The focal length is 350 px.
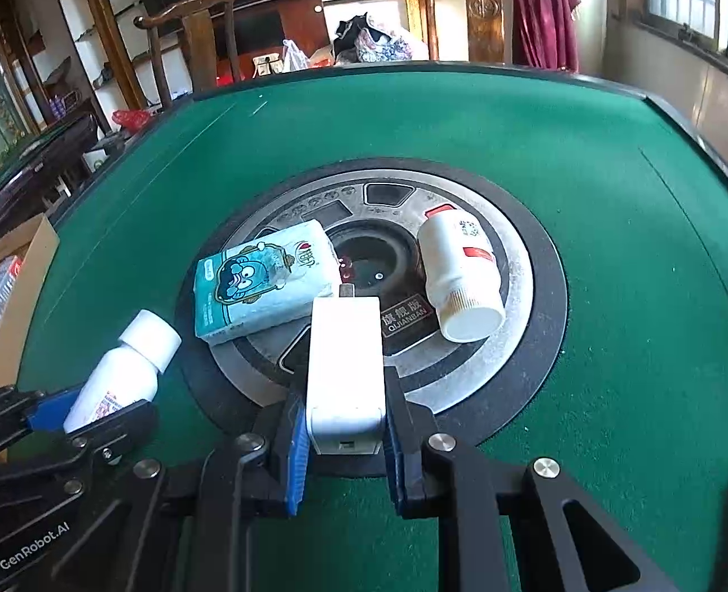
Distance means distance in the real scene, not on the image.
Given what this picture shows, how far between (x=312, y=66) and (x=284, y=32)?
0.461 m

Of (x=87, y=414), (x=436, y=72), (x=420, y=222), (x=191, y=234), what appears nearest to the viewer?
(x=87, y=414)

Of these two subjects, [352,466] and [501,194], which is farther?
[501,194]

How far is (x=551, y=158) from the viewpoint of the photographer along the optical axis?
256 millimetres

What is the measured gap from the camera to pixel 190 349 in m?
0.178

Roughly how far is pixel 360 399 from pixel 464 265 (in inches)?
2.89

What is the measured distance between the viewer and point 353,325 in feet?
0.391

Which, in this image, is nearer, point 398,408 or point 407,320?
point 398,408

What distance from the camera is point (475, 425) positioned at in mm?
135

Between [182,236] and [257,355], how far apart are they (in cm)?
14.2

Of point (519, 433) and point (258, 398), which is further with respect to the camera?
point (258, 398)

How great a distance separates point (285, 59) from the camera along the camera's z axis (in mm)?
1497

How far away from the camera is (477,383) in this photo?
0.147 m

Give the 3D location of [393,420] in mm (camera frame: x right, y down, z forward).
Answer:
(8, 34, 90)

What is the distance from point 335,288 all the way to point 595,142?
12.09 inches

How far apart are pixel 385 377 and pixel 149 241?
245 mm

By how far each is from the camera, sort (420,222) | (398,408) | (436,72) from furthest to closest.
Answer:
(436,72)
(420,222)
(398,408)

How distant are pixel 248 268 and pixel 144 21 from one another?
885 millimetres

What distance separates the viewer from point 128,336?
0.473 feet

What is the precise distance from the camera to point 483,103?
1.115 ft

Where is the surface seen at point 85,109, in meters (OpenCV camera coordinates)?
(-2.431, -1.641, 2.021)

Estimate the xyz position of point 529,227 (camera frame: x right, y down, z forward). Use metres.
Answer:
(0.107, -0.043, 0.204)

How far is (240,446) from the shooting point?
7.5cm
